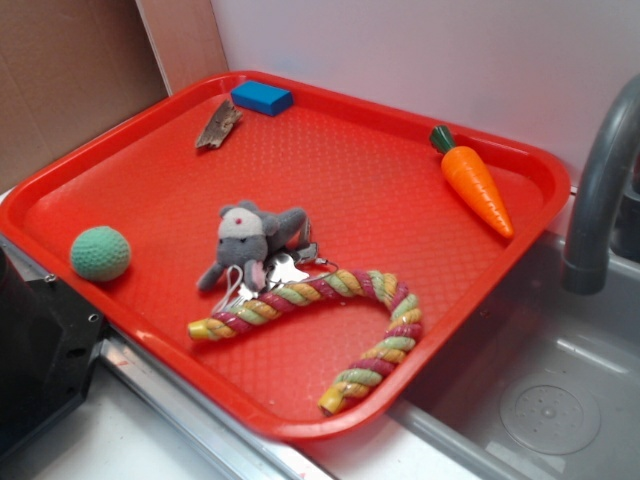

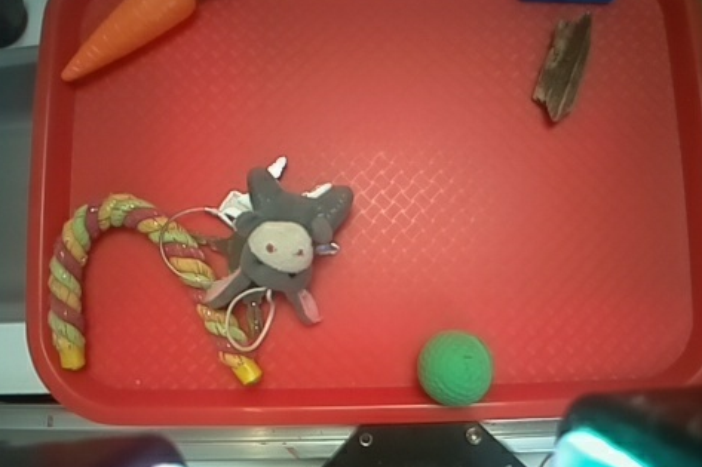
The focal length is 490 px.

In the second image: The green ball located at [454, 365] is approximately 4.0 cm in width.
